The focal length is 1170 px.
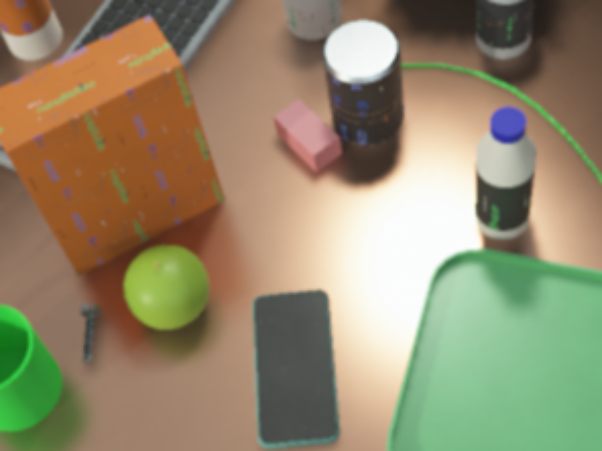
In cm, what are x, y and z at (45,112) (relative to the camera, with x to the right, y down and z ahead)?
(-21.2, -9.4, 97.3)

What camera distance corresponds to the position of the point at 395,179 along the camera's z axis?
1155 mm

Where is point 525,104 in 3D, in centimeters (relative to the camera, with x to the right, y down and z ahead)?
(22.6, -12.2, 118.3)

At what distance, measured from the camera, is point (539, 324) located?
1054 mm

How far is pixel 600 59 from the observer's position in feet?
3.939

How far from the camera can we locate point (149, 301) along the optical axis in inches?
41.16

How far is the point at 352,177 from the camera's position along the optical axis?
45.73 inches

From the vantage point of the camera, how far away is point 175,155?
1072mm

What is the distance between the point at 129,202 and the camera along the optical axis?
1.089 meters

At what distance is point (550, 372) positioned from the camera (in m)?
1.029

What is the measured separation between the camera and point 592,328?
1046 mm

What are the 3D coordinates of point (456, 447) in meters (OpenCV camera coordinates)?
(0.134, 0.191, 1.004)
